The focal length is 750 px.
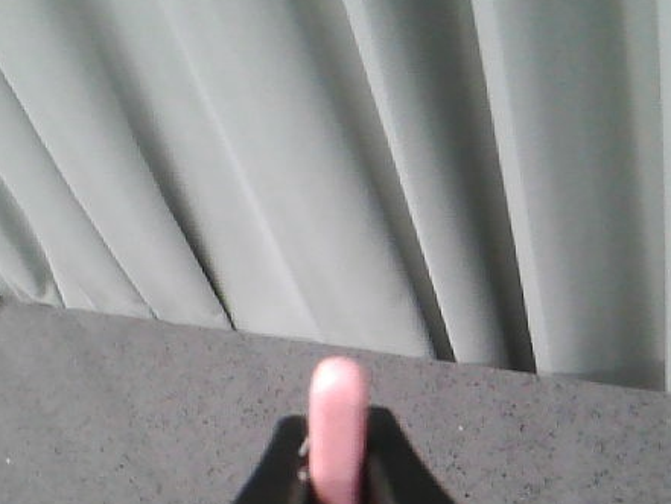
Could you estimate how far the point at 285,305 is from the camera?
0.621 metres

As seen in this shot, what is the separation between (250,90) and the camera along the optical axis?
492 millimetres

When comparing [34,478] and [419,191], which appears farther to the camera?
[34,478]

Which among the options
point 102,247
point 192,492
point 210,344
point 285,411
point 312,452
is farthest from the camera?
point 102,247

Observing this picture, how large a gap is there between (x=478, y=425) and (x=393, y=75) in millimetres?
229

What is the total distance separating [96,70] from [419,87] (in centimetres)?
26.9

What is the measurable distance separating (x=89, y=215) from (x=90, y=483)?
242mm

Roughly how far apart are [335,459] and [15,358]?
0.692 meters

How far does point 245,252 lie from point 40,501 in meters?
0.238

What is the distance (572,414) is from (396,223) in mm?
172

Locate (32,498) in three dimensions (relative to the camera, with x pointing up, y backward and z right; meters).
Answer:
(-0.178, -0.542, -0.219)

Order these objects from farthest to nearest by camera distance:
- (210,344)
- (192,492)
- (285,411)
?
(210,344) → (285,411) → (192,492)

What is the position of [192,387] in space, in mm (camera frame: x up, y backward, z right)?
(-109, -602, -115)

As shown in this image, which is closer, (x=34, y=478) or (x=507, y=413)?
(x=507, y=413)

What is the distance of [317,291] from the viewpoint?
22.85 inches

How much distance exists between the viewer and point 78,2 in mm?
554

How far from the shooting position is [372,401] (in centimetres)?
53.2

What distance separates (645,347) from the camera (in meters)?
0.498

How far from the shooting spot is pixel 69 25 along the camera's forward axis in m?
0.558

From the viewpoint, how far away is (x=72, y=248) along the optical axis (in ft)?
2.336

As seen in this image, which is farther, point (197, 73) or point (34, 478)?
point (34, 478)

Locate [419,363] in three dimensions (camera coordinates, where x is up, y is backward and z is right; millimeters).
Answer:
(-82, -552, 62)

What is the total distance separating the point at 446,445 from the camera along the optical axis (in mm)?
479
